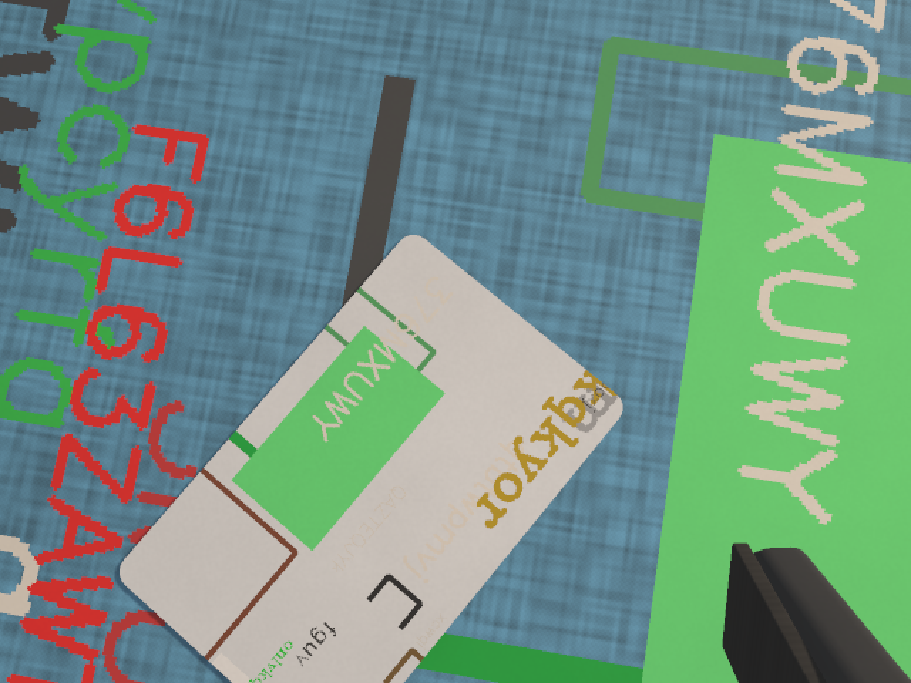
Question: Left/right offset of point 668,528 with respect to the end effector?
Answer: right by 5.5 centimeters

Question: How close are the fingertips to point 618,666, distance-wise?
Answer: ~8.1 centimeters

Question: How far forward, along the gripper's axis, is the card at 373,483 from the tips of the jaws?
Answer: ~6.6 centimeters

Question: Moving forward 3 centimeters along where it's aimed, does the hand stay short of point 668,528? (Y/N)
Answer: Y

